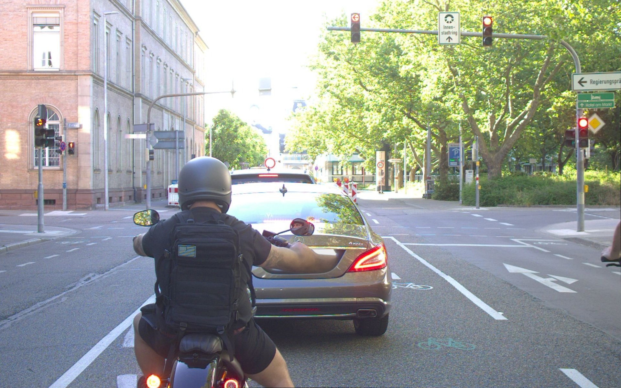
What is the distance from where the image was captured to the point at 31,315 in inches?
497

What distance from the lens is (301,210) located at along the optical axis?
9.82m

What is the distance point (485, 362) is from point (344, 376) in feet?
4.46

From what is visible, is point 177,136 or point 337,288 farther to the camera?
point 177,136

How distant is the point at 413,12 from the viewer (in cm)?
5263

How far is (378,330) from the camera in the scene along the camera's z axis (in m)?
10.1

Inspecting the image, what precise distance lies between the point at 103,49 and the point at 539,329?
4038 centimetres

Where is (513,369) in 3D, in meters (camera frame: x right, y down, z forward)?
(1.65, 1.44, 8.94)

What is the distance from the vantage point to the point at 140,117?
59591 mm

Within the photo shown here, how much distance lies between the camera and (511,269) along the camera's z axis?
1847 cm

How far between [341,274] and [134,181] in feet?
162

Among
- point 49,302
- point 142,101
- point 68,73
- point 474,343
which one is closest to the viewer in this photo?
point 474,343

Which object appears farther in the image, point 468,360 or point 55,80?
point 55,80

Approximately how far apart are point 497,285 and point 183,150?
63016 millimetres

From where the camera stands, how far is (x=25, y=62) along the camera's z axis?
48341mm

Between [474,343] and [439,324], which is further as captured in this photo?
[439,324]

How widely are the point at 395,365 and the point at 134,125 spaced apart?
49.7m

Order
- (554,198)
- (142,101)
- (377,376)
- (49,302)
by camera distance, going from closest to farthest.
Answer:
(377,376) < (49,302) < (554,198) < (142,101)

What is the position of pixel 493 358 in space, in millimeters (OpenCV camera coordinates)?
(1553, 1407, 9317)

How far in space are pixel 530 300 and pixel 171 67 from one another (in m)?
58.6

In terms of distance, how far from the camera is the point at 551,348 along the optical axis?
9917 mm

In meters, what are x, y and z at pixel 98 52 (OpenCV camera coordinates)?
(-9.14, -5.94, 48.26)

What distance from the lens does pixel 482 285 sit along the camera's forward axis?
1547cm
